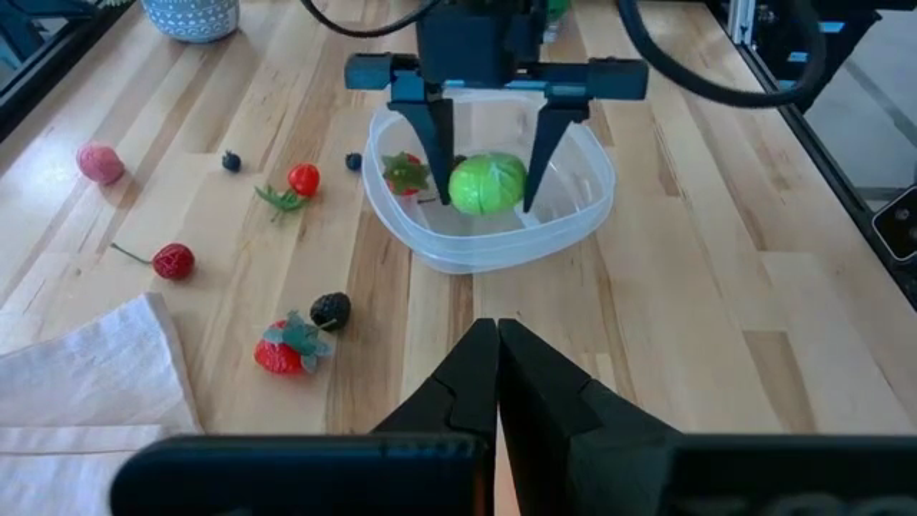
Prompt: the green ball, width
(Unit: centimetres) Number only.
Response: 4.7

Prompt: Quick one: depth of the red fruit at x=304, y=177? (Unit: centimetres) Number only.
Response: 36.4

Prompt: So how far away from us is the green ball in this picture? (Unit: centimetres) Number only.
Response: 28.8

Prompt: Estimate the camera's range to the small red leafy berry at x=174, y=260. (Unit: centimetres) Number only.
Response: 31.3

